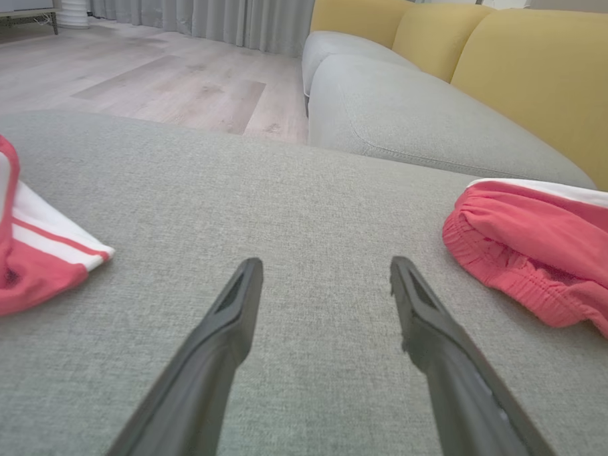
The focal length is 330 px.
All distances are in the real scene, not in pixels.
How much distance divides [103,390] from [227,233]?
0.347ft

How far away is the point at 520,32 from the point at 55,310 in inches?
54.92

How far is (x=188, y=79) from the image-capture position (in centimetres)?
192.6

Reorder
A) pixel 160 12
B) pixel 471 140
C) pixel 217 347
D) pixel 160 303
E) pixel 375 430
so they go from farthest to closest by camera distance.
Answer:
1. pixel 160 12
2. pixel 471 140
3. pixel 160 303
4. pixel 375 430
5. pixel 217 347

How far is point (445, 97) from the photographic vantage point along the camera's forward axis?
897 mm

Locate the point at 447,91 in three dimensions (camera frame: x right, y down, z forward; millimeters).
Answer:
(448, -424, 1000)

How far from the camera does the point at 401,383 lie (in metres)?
0.143

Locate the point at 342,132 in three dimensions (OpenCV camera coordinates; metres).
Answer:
(0.079, -0.192, 0.658)

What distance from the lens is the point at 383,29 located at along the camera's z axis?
7.993 ft

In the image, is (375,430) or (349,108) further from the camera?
(349,108)

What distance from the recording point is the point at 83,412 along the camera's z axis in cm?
11.9

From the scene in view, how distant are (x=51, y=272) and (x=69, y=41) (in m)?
2.796

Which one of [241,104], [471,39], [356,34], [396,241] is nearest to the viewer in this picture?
[396,241]

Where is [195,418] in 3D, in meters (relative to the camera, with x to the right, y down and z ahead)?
(-0.020, 0.036, 0.061)

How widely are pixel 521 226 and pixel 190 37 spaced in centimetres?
368.0

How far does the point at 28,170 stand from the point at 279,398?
0.795 feet

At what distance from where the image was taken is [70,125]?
0.325m

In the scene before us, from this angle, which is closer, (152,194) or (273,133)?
(152,194)

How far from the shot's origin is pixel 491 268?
0.651 feet

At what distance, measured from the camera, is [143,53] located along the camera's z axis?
2249mm

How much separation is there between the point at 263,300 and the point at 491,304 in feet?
0.450

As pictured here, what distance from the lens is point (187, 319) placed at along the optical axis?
6.08 inches

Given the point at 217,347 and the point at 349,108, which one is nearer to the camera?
the point at 217,347
